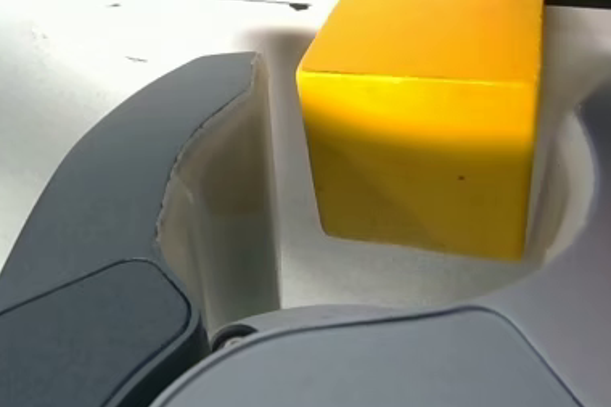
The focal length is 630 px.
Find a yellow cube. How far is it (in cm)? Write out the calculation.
Pixel: (418, 74)
Edge pixels: (302, 109), (534, 119)
Size in pixels = sqrt((534 - 302)^2 + (119 - 109)^2) = 232 px
Real size ≈ 3.8 cm
Depth = focal length * real size / size in pixels = 630 * 3.8 / 232 = 10.3 cm
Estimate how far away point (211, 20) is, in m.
0.16
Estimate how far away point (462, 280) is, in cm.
17.6
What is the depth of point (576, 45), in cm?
13.0
